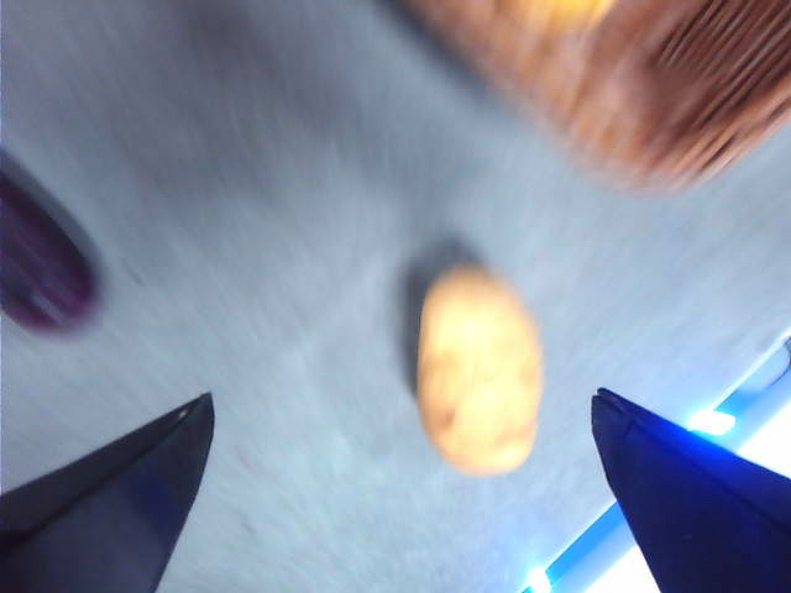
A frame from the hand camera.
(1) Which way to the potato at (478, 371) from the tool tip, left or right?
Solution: right
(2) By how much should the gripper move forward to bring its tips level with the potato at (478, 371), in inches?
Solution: 3.8
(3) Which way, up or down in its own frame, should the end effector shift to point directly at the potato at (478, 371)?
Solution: down
